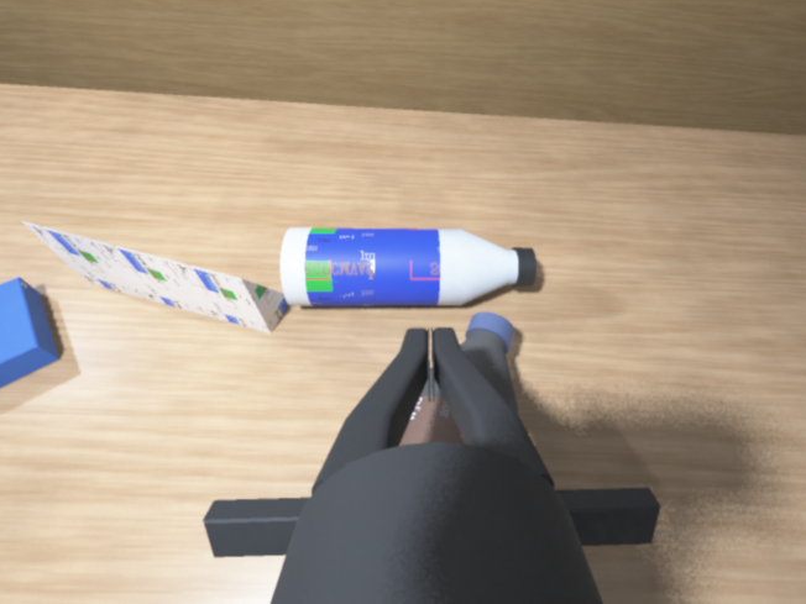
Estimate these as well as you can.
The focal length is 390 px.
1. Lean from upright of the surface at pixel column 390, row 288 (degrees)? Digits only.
19
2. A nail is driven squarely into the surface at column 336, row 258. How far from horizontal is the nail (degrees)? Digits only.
62
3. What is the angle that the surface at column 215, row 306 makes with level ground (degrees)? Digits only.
90
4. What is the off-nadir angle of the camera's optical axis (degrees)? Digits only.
33
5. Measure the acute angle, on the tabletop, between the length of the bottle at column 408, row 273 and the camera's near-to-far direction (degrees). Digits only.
90
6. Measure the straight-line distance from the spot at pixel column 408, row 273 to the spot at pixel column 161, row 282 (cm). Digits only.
16
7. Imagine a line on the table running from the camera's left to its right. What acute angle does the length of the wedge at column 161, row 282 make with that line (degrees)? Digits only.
17
